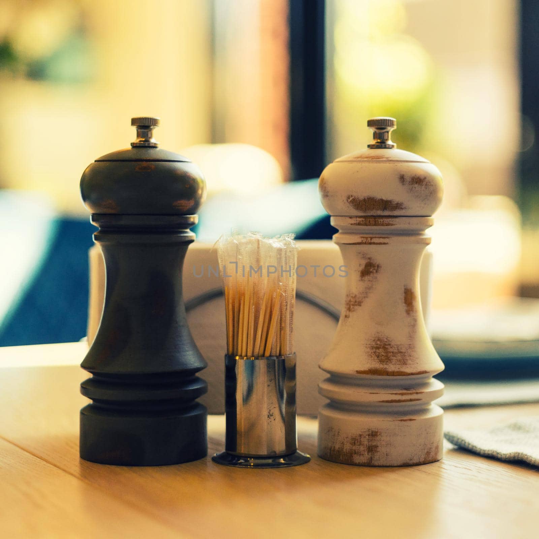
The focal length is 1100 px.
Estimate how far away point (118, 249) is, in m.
0.459
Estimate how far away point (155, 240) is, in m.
0.455
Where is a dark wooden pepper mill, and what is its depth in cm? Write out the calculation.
Position in the image: (142, 309)
Edge pixels: (142, 117), (142, 465)
Span in the image = 465 - 117 = 348 px
True span ~ 14.4 cm
Distance = focal length * true span / span in the image = 1100 * 14.4 / 348 = 45.5 cm
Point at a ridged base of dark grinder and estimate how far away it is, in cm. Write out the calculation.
Position in the image: (142, 424)
Edge pixels: (81, 423), (206, 425)
Span in the image = sqrt((206 - 81)**2 + (425 - 423)**2) = 125 px
True span ~ 5.1 cm
Distance = focal length * true span / span in the image = 1100 * 5.1 / 125 = 44.9 cm
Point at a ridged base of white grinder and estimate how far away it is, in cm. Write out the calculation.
Position in the image: (381, 424)
Edge pixels: (319, 425), (443, 424)
Span in the image = sqrt((443 - 319)**2 + (425 - 424)**2) = 124 px
True span ~ 5.1 cm
Distance = focal length * true span / span in the image = 1100 * 5.1 / 124 = 45.2 cm
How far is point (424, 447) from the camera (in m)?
0.452
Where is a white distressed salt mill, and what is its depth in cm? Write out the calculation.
Position in the image: (380, 309)
Edge pixels: (380, 465), (382, 117)
Span in the image = sqrt((382 - 380)**2 + (465 - 117)**2) = 348 px
True span ~ 14.3 cm
Distance = focal length * true span / span in the image = 1100 * 14.3 / 348 = 45.2 cm
